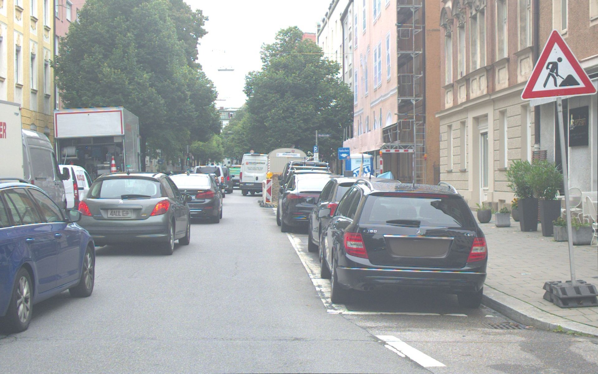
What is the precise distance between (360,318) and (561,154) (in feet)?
57.4

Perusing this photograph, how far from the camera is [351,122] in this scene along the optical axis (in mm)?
73405

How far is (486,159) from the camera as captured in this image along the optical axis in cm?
3718

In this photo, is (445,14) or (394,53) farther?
(394,53)

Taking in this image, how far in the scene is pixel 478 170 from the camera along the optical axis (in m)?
38.2

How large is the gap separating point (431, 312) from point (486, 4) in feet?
83.8

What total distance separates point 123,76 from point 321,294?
43061 mm

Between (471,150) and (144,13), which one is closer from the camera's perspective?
(471,150)

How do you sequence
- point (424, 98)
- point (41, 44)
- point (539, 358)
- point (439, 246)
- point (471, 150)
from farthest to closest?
point (41, 44) > point (424, 98) > point (471, 150) > point (439, 246) > point (539, 358)

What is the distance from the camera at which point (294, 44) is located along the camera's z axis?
7547 cm

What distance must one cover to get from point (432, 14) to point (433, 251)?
3745 cm

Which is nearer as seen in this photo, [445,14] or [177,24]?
[445,14]

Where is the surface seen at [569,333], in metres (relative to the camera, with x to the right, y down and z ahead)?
(2.67, 1.45, 10.44)

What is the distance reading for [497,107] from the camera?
34805 millimetres

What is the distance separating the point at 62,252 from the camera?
1115 cm

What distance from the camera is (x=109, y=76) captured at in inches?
2204

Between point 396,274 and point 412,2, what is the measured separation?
4518cm

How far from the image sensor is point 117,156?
41.5m

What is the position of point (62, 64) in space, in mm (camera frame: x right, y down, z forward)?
(-12775, -6374, 58028)

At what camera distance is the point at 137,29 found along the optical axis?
58.7 meters

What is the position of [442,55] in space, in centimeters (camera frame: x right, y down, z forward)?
(642, -558, 4704)

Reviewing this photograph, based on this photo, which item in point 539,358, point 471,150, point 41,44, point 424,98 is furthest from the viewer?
point 41,44

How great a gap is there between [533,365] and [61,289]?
4965 mm
